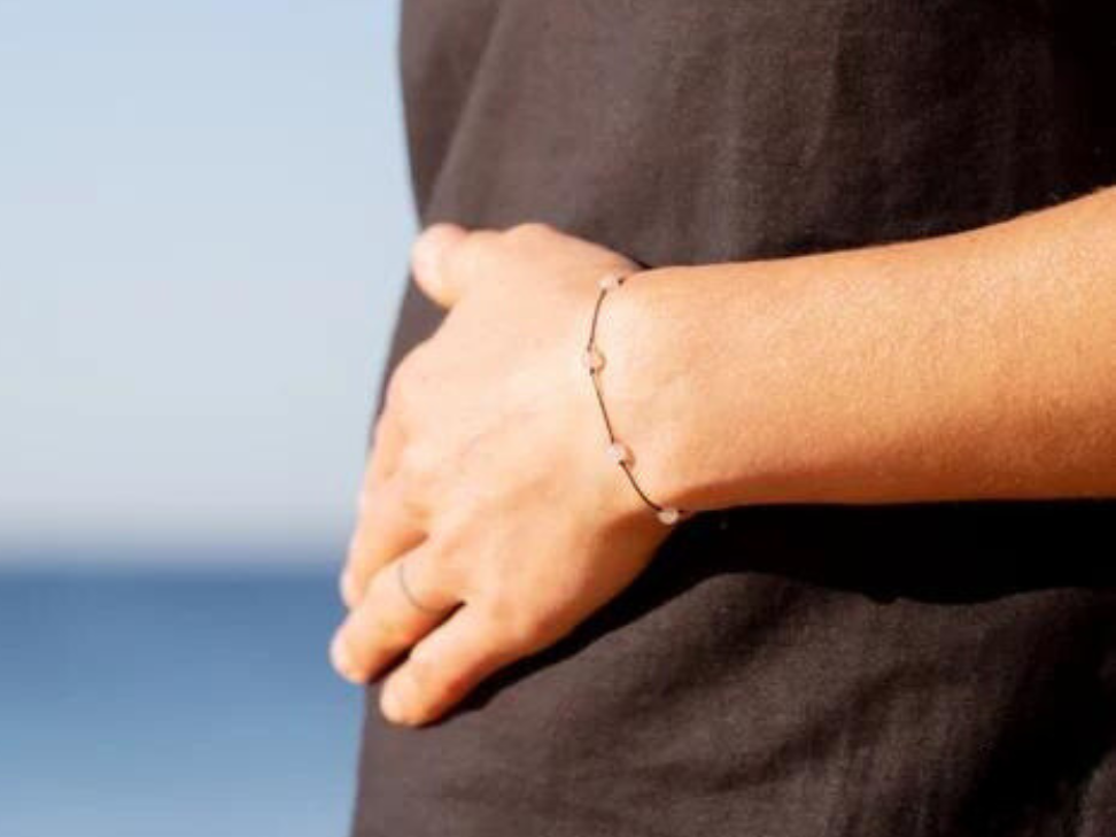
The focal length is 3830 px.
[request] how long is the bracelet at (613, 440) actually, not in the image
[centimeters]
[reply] I'd put the bracelet at (613, 440) at 5.9 centimeters.
